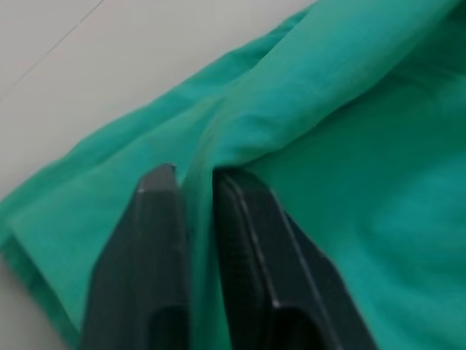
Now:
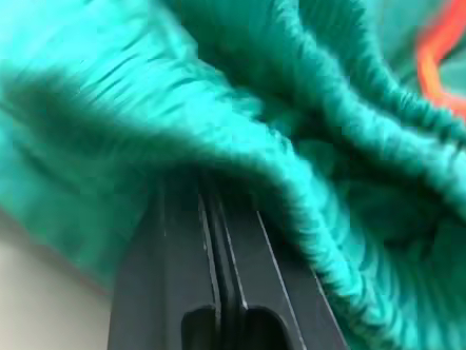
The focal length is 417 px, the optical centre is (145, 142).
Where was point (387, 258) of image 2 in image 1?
out of view
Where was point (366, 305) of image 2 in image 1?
out of view
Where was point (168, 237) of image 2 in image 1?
moved
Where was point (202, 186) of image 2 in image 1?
moved
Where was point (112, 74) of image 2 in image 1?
out of view
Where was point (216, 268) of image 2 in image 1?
on the gripper
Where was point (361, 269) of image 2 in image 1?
out of view
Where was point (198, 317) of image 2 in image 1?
on the gripper
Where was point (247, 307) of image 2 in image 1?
on the gripper
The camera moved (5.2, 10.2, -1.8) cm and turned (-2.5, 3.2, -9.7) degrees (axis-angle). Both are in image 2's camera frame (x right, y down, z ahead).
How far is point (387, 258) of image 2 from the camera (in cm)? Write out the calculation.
Match in image 1: out of view, so can't triangulate
Depth ≈ 6.9 cm
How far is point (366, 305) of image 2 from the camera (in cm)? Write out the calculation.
Match in image 1: out of view, so can't triangulate
Depth ≈ 6.5 cm
